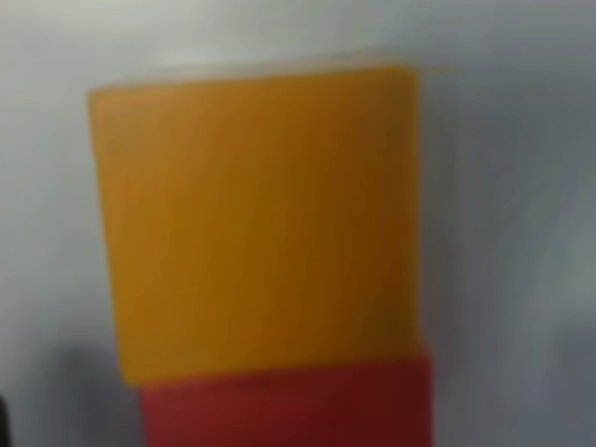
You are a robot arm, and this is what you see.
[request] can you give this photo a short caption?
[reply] blurry close-up of orange and red blocks
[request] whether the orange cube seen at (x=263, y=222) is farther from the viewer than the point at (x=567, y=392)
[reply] no
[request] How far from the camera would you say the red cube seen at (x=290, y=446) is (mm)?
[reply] Maybe 116 mm.
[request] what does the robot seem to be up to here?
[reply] it looks like it's handling or stacking coloured blocks.
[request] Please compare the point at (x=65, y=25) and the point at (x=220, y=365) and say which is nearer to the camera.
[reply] Pretty sure it's the point at (x=220, y=365).
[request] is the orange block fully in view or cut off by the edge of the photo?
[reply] the orange block is fully in view.
